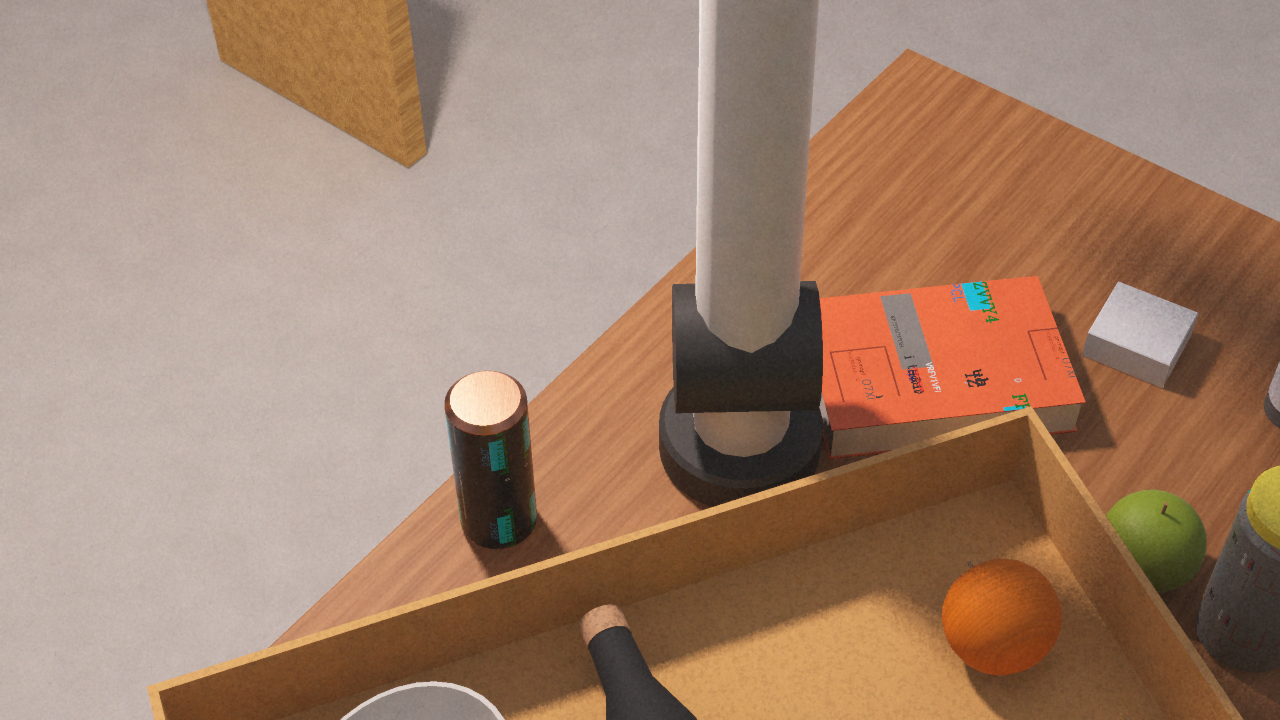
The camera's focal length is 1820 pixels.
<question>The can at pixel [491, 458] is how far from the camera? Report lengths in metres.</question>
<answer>1.17 metres</answer>
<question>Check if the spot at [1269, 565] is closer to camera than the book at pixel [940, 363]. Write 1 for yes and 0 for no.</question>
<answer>1</answer>
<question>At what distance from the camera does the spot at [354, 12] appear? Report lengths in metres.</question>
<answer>2.28 metres</answer>
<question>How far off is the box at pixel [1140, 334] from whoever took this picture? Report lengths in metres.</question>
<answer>1.33 metres</answer>
